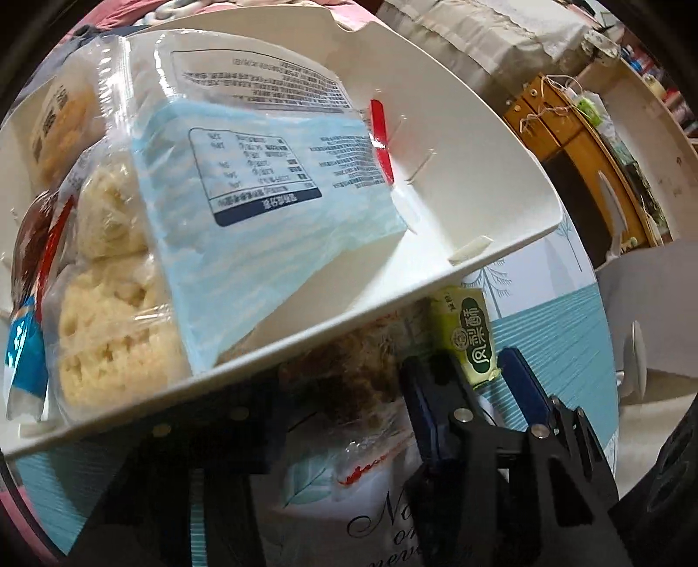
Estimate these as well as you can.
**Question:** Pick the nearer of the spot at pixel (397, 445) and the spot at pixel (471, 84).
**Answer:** the spot at pixel (397, 445)

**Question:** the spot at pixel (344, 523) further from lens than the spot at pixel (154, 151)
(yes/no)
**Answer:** yes

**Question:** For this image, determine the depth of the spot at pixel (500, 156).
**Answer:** around 102 millimetres

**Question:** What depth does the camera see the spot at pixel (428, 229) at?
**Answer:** around 155 millimetres

